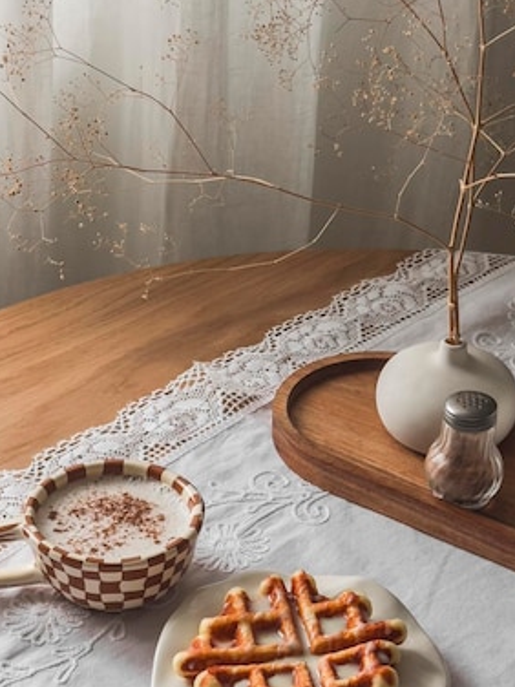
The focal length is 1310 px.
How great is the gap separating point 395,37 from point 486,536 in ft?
4.34

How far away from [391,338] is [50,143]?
70cm

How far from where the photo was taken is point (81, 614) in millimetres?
1089

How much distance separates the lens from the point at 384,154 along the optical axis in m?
2.40

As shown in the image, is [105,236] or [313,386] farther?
[105,236]

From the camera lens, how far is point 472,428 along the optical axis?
115 cm

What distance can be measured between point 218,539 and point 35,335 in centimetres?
47

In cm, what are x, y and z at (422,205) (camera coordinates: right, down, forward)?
(31, -26, 248)

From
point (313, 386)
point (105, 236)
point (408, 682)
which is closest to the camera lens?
point (408, 682)

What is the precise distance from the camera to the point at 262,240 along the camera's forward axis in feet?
7.54

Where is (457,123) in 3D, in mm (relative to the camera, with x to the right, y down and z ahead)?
(367, -404, 2418)

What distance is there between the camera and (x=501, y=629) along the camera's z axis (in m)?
1.09

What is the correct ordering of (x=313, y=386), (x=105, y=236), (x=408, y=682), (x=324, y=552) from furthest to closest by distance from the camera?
1. (x=105, y=236)
2. (x=313, y=386)
3. (x=324, y=552)
4. (x=408, y=682)

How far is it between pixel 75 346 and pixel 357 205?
3.33ft

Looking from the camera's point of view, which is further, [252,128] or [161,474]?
[252,128]

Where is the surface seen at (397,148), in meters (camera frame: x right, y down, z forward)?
(0.25, -0.35, 2.40)

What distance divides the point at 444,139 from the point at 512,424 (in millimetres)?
1207

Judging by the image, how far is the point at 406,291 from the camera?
1.70 metres

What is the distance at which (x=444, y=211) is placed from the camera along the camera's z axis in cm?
248

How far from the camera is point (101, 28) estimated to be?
202 centimetres

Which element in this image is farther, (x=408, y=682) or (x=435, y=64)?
(x=435, y=64)

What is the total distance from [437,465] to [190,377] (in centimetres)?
36

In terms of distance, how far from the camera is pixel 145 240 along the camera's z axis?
85.8 inches
